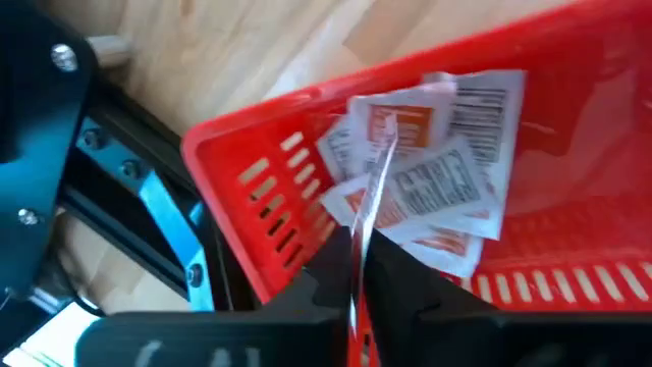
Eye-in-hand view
Is the surface at <3, 175> in front of the tray at <254, 194>, as seen from the camera?
Answer:
no
Estimate depth: the surface at <405, 142>.
Answer:
about 11.8 cm
dist the tray at <254, 194> to the surface at <56, 263>?
Answer:
about 21.2 cm
